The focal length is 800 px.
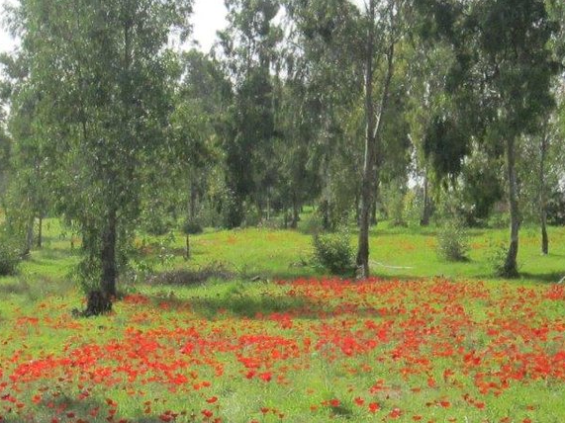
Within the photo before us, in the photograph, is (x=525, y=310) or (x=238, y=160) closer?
(x=525, y=310)

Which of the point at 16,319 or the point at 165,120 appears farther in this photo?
the point at 165,120

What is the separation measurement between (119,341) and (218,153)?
18.8m

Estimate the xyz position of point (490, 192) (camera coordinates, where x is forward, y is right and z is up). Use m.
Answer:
(57.61, 14.81, 1.34)

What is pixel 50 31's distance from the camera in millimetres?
25806

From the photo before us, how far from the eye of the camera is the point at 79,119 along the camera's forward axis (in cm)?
2506

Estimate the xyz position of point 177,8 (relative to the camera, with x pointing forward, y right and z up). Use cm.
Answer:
(2621, -344, 661)

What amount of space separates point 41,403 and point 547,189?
167 feet

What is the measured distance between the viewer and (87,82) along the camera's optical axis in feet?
81.3

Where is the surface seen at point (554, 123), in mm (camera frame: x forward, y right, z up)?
(47576, 15905, 5146)

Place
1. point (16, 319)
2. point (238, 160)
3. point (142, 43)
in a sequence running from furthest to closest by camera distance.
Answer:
point (238, 160) → point (142, 43) → point (16, 319)

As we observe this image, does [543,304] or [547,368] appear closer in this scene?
[547,368]

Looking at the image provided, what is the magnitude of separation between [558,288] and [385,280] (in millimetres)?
7159

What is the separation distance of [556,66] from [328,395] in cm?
2480

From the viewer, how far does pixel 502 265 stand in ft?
110

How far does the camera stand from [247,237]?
55206 mm

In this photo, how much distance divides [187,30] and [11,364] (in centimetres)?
1544

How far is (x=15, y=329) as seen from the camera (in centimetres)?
1894

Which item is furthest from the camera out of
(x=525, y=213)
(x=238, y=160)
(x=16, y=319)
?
(x=238, y=160)

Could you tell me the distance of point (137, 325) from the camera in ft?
64.9

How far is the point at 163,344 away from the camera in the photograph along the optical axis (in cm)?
1657

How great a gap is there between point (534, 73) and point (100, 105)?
1712 centimetres

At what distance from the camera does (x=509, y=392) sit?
39.3ft
